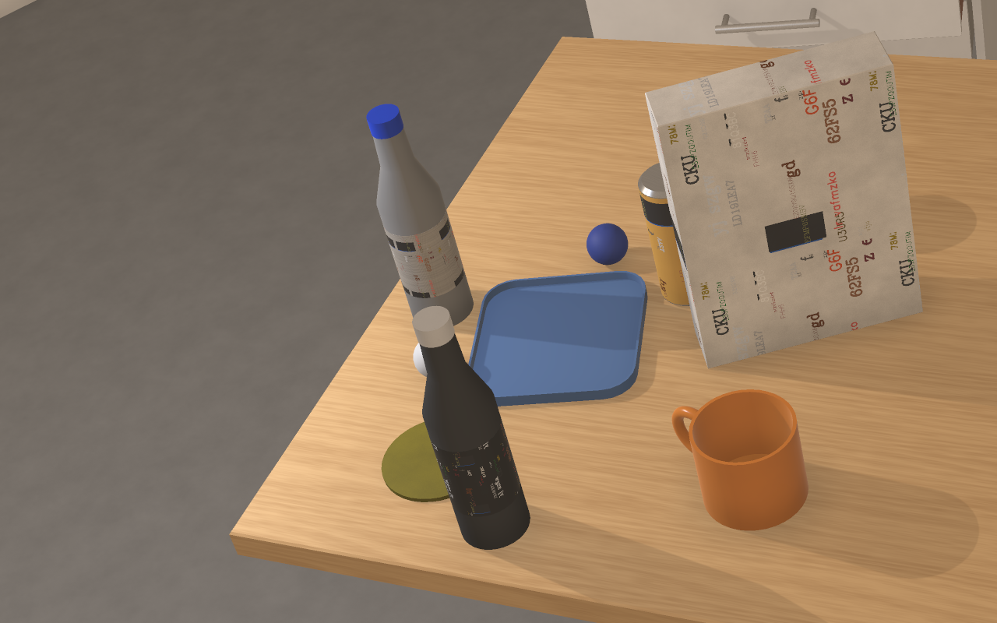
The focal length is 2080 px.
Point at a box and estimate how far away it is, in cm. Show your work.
Location: (789, 198)
Endpoints: (673, 224), (906, 175)
Size in pixels = √((906 - 673)² + (224 - 175)²) = 238 px
Physical size ≈ 20.0 cm
Depth = focal length × physical size / size in pixels = 2080 × 20.0 / 238 = 174.8 cm
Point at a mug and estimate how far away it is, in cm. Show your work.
Location: (745, 439)
Endpoints: (726, 393), (765, 528)
Size in pixels = √((765 - 726)² + (528 - 393)²) = 141 px
Physical size ≈ 11.5 cm
Depth = focal length × physical size / size in pixels = 2080 × 11.5 / 141 = 169.6 cm
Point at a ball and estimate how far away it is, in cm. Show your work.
Location: (607, 244)
Endpoints: (586, 244), (628, 244)
Size in pixels = 628 - 586 = 42 px
Physical size ≈ 3.9 cm
Depth = focal length × physical size / size in pixels = 2080 × 3.9 / 42 = 193.1 cm
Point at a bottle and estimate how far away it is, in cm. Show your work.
Location: (469, 439)
Endpoints: (430, 439), (499, 415)
Size in pixels = √((499 - 430)² + (439 - 415)²) = 73 px
Physical size ≈ 5.9 cm
Depth = focal length × physical size / size in pixels = 2080 × 5.9 / 73 = 168.1 cm
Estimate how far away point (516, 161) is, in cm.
215.0
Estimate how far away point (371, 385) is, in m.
1.928
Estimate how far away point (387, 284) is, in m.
3.148
